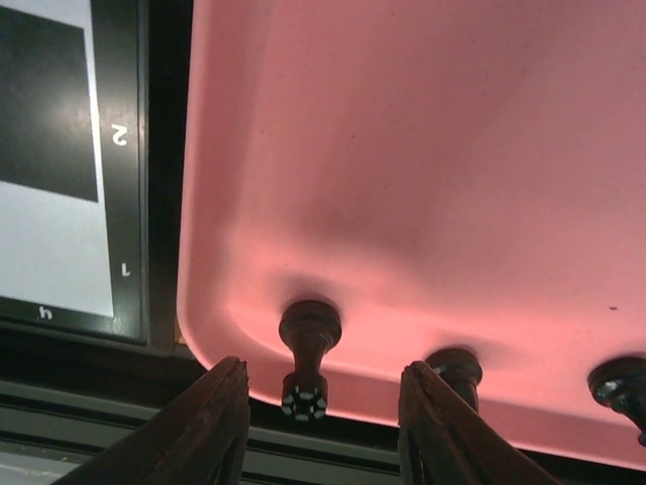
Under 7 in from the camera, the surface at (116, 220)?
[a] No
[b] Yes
b
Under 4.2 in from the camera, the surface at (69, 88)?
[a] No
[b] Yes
b
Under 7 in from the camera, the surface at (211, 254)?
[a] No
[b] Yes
b
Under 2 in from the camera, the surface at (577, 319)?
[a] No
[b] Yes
a
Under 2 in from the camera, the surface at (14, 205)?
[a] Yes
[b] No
b
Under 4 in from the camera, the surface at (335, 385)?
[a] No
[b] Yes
a
